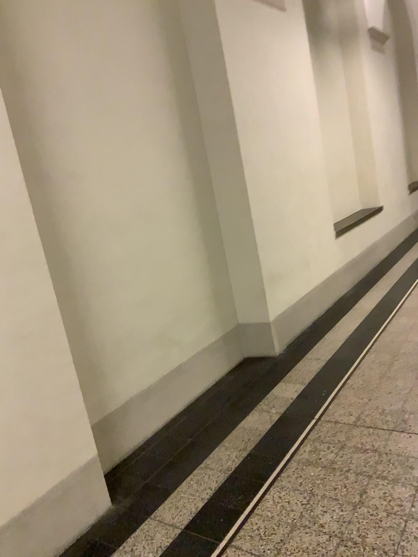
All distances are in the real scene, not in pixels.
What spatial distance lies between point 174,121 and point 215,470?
2284mm

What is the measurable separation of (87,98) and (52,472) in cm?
195

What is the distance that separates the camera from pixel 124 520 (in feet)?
7.08

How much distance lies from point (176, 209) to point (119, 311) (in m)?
0.89

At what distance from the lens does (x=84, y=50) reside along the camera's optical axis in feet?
8.61

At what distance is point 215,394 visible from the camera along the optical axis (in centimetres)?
330

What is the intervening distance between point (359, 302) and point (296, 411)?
7.03ft

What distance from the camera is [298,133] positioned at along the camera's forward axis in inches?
174

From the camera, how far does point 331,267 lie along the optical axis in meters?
4.85

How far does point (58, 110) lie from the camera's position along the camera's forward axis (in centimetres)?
245

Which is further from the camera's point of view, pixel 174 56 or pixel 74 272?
pixel 174 56

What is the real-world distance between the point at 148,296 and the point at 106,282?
0.36m

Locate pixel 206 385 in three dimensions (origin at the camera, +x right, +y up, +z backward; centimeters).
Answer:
(-1, -83, -343)

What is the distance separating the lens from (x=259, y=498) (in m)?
2.11

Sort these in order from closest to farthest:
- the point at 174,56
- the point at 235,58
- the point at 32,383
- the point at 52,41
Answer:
the point at 32,383, the point at 52,41, the point at 174,56, the point at 235,58

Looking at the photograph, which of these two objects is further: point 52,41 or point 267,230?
point 267,230

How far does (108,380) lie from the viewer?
2.67 metres

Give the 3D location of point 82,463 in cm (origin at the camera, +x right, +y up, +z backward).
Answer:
(-58, -89, -215)

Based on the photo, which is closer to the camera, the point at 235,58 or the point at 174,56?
the point at 174,56

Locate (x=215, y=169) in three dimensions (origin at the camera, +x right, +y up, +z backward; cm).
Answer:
(6, 78, -353)

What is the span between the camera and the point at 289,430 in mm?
2611

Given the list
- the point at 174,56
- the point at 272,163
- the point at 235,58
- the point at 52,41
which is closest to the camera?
the point at 52,41

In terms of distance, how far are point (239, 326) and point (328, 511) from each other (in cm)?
190
